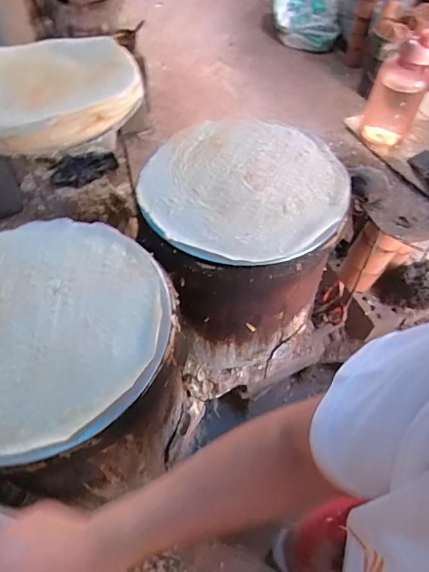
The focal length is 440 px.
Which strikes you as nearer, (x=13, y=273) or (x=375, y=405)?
(x=375, y=405)

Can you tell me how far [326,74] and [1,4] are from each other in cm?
177.8

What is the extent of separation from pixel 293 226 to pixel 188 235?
0.176 m

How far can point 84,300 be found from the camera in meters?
0.617

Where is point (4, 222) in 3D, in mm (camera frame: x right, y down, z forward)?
(-952, -288, 1986)

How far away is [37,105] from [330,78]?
2075mm

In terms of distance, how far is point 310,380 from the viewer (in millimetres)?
1446

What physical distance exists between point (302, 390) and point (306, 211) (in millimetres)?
832

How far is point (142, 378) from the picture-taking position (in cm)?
54.6

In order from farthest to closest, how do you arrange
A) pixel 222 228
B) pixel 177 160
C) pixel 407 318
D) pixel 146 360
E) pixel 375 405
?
pixel 407 318
pixel 177 160
pixel 222 228
pixel 146 360
pixel 375 405

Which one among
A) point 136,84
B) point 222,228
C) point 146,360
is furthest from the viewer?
point 136,84

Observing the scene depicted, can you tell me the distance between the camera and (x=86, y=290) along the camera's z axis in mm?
627

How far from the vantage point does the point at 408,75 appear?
0.942 metres

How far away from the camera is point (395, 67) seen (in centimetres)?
93.7

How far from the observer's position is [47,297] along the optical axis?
62.4 cm

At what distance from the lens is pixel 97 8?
7.167 feet

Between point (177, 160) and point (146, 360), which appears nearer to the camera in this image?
point (146, 360)

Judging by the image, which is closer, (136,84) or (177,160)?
(177,160)

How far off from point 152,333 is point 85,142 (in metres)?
0.518

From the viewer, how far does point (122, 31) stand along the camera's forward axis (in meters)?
2.215

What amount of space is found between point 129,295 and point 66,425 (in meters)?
0.196

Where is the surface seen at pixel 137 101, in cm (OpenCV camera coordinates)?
(-16.6, -39.2, 94.5)

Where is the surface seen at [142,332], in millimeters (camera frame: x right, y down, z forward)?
(-96, 62, 586)
